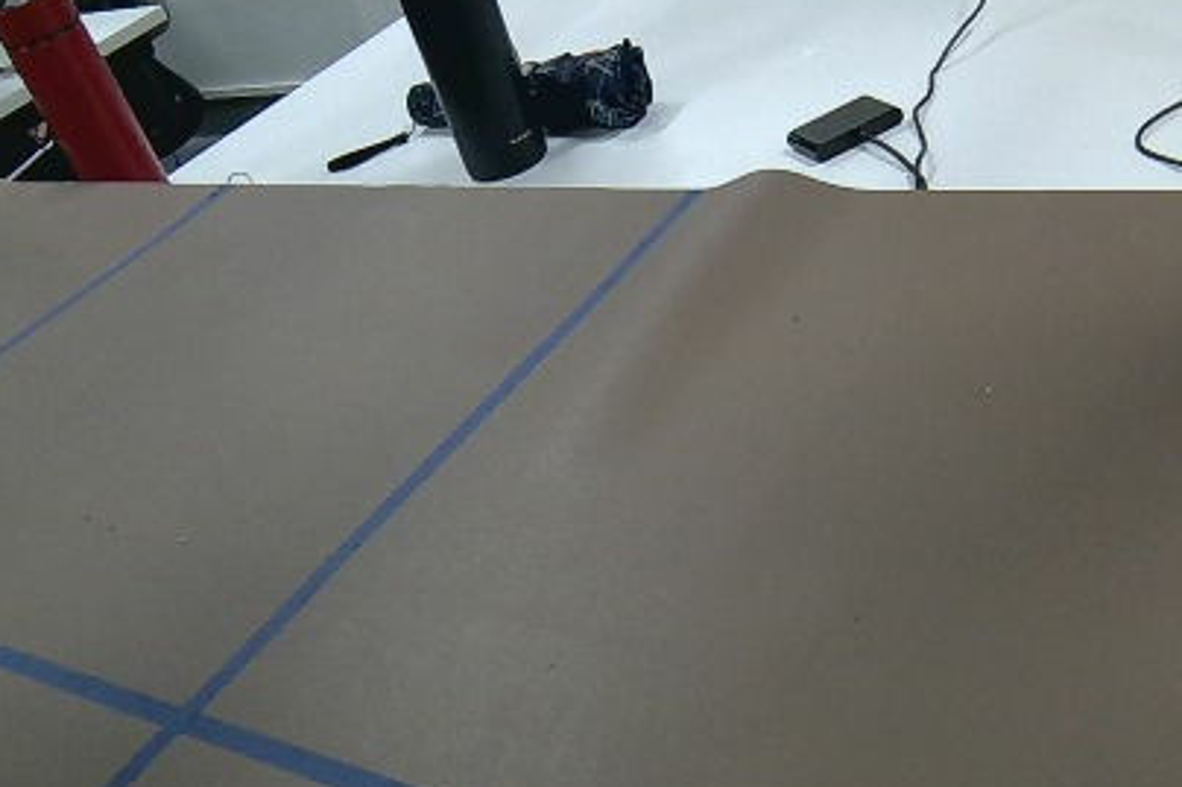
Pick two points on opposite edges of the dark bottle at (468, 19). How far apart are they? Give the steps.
True size ≈ 6.7 cm
Endpoints: (415, 39), (498, 9)
Size in pixels = √((498 − 415)² + (39 − 9)²) = 88 px
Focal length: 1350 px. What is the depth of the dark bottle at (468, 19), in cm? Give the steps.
Depth = focal length × true size ÷ size in pixels = 1350 × 6.7 ÷ 88 = 102.8 cm
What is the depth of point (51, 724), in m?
0.532
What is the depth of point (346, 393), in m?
0.674
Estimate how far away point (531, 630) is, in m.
0.495
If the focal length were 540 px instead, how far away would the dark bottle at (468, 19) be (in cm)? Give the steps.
Depth = focal length × true size ÷ size in pixels = 540 × 6.7 ÷ 88 = 41.1 cm
